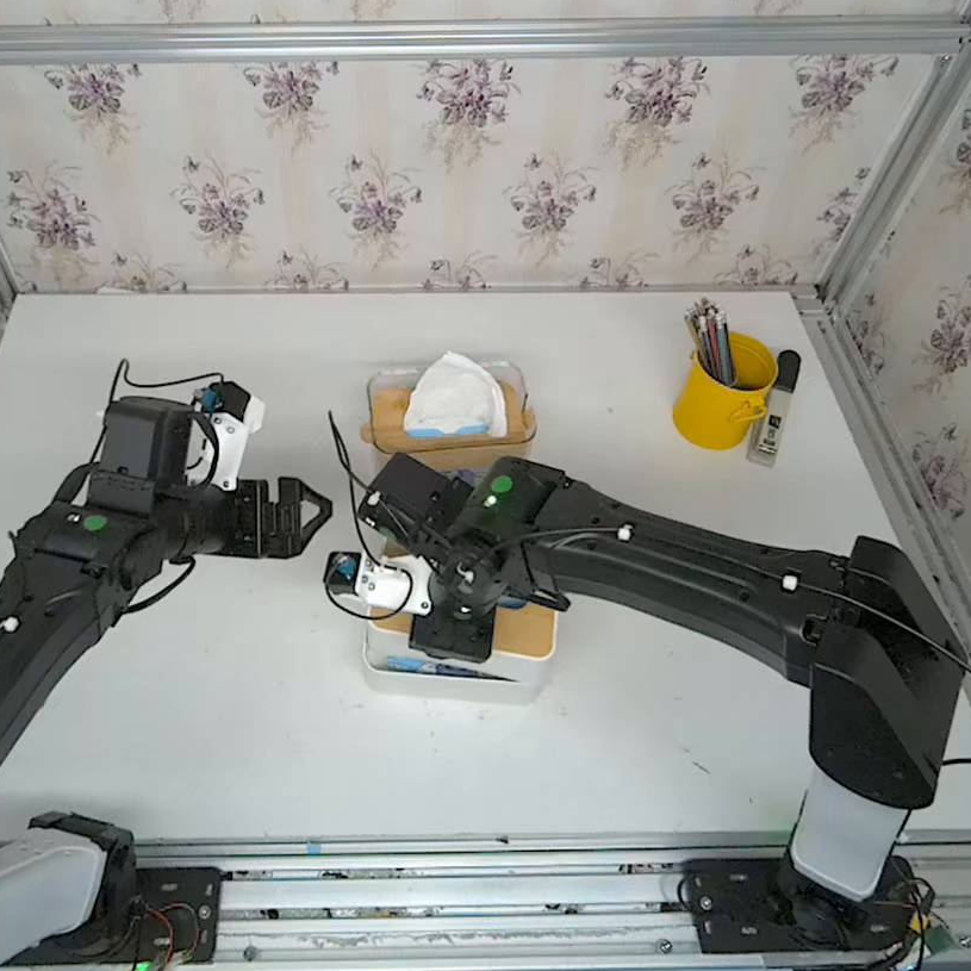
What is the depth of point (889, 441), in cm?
113.2
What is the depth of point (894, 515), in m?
1.02
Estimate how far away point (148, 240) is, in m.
1.21
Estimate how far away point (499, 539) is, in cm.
56.9
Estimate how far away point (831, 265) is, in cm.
124.7
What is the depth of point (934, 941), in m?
0.72
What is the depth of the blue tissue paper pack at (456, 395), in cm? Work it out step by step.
True span: about 10.4 cm
Endpoints: (409, 395), (502, 395)
Span in pixels = 502 - 409 = 93 px
Focal length: about 870 px
Depth = focal length * true span / span in pixels = 870 * 10.4 / 93 = 97.3 cm
